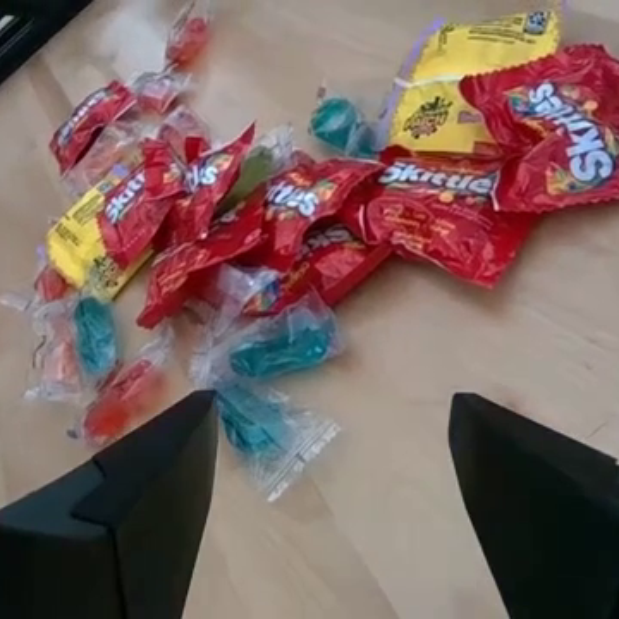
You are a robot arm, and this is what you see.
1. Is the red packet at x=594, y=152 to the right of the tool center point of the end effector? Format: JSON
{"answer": true}
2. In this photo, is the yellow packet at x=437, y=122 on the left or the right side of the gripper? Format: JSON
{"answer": "right"}
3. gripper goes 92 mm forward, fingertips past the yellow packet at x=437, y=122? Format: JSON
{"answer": false}
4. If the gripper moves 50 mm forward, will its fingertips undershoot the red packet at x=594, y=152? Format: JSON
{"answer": true}
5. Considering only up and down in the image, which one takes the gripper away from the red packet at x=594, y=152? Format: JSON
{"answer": "down"}
